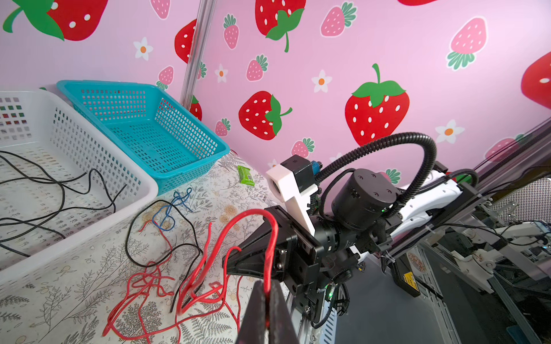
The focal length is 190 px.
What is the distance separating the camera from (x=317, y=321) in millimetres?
424

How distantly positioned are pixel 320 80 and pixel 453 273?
1061 mm

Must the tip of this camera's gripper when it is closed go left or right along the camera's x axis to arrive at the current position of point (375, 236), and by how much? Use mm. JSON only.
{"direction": "right", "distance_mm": 137}

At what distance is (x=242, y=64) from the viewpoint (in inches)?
26.96

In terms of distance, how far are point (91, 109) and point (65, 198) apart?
10.24 inches

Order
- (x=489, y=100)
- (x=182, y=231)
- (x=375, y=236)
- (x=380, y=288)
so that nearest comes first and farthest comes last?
(x=375, y=236) → (x=182, y=231) → (x=489, y=100) → (x=380, y=288)

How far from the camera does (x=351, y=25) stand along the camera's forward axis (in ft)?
1.71

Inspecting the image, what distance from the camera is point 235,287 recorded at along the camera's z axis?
41.0cm

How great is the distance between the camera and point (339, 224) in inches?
10.12

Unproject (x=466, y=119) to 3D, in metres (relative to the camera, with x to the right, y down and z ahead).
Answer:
(0.512, -0.143, 0.499)

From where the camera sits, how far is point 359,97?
0.57 metres

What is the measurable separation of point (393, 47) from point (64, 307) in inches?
32.51

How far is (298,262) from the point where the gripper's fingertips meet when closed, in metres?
0.13

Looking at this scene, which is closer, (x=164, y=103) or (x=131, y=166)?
(x=131, y=166)

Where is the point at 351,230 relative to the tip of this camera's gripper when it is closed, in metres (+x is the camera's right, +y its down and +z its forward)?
(0.109, 0.014, 0.159)

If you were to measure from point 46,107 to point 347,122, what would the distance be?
0.74 meters

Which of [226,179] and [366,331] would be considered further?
[226,179]

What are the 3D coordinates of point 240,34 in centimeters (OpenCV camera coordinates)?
(-9.4, -45.5, 65.1)

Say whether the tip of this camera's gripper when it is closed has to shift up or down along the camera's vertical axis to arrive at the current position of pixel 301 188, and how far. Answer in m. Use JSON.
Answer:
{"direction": "up", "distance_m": 0.040}

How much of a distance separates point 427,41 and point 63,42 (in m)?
0.85

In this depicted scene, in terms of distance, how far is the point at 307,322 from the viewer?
0.42 meters

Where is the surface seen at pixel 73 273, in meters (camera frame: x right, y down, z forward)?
(-0.312, 0.142, 0.308)

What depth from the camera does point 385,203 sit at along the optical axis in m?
0.22

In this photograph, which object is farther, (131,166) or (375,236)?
(131,166)

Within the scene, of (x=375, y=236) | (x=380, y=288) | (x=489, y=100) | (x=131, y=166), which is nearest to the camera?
(x=375, y=236)

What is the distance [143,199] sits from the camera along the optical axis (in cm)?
33.4

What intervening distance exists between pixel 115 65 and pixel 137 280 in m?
0.55
